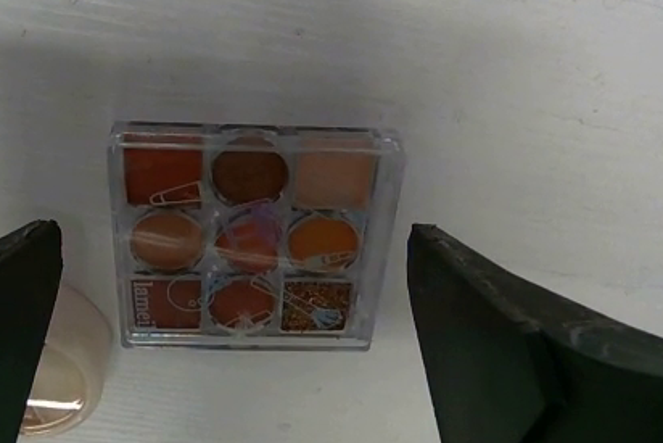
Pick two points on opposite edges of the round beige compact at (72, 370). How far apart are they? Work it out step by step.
True span ≈ 4.1 cm
Endpoints: (55, 433), (91, 302)
Span in the image = √((91 - 55)² + (433 - 302)²) = 136 px
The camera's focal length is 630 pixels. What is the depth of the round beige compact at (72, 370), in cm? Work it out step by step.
Depth = focal length × true span / span in the image = 630 × 4.1 / 136 = 19.0 cm
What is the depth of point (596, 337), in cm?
7.9
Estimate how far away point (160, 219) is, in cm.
16.0
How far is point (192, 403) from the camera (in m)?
0.20
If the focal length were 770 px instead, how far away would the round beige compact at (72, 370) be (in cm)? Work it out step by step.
Depth = focal length × true span / span in the image = 770 × 4.1 / 136 = 23.2 cm
